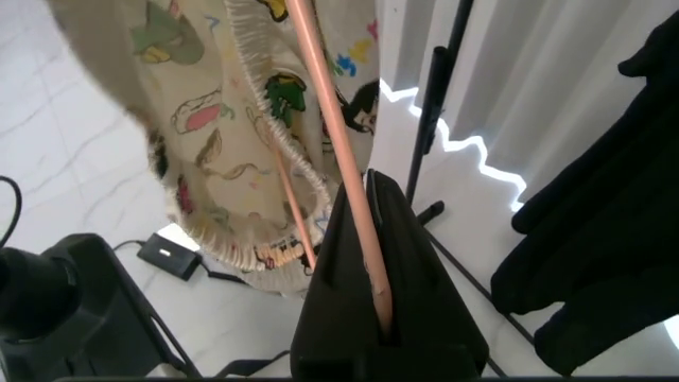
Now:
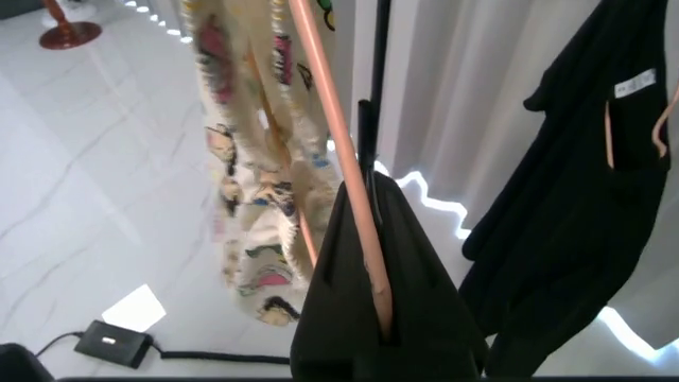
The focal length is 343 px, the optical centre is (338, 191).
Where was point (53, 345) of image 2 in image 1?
[120, 248]
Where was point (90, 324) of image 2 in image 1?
[150, 236]
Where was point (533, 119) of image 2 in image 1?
[628, 86]
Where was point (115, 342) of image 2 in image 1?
[170, 255]
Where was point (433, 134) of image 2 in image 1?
[505, 96]
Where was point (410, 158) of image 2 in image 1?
[473, 121]
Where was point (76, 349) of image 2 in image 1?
[138, 255]
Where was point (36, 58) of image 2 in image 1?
out of view
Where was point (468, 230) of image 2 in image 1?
[521, 204]
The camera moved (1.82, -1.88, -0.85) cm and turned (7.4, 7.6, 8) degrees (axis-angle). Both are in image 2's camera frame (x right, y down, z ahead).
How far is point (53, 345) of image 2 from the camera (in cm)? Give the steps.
Match in image 1: (120, 248)
Lens distortion: too large to triangulate
Depth: about 107.4 cm
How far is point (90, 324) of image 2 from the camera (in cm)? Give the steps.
Match in image 1: (150, 236)
Lens distortion: small
With the camera's turn undone = (150, 236) rotated by (-7.4, -7.6, -8) degrees = (91, 321)
Disparity in y = 321 - 324 = -3 px, too small to triangulate
Depth: about 110.3 cm
